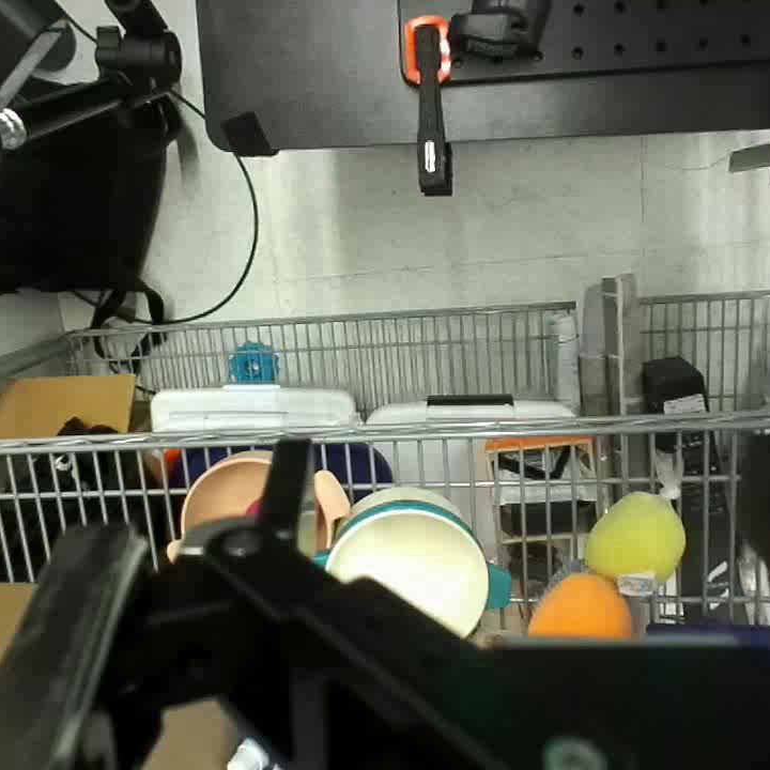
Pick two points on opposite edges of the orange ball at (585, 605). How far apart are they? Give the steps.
Real size ≈ 6.0 cm
Edge pixels: (539, 604), (627, 607)
Size in the image = sqrt((627 - 539)^2 + (607 - 604)^2) = 88 px
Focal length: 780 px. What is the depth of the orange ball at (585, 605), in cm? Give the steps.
Depth = focal length * real size / size in the image = 780 * 6.0 / 88 = 53.2 cm
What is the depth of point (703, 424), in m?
0.59
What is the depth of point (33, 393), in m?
1.13
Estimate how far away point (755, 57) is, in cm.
49.3
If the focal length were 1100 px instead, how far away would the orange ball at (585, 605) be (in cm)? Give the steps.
Depth = focal length * real size / size in the image = 1100 * 6.0 / 88 = 75.0 cm
